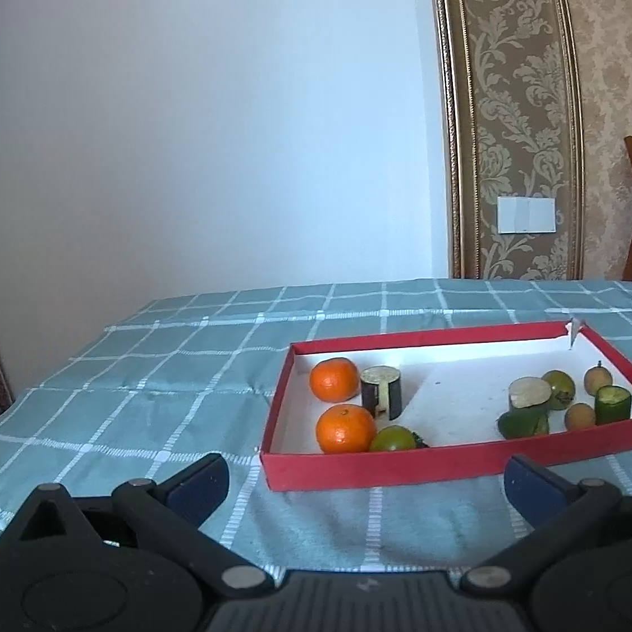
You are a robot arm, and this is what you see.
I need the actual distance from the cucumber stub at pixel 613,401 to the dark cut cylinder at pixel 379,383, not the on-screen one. 18.9 centimetres
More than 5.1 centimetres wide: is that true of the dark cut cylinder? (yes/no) no
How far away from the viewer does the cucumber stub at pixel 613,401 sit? 28.8 centimetres
